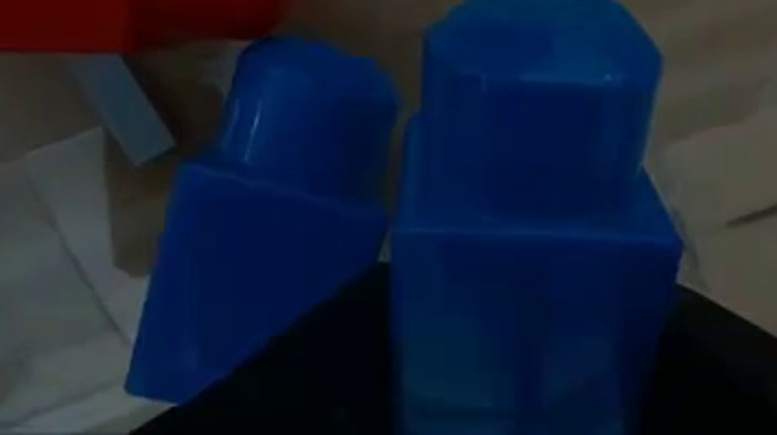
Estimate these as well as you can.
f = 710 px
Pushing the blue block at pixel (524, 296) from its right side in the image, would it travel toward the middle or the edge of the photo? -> the middle
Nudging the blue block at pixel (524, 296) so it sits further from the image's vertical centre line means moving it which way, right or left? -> right
